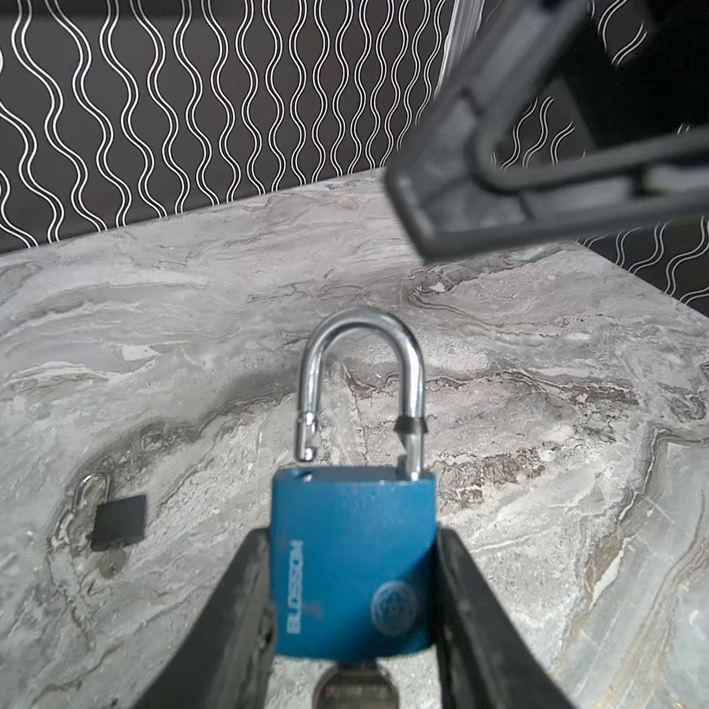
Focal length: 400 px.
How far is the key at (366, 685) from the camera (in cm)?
8.7
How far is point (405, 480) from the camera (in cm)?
8.9
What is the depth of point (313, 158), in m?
0.705
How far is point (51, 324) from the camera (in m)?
0.403
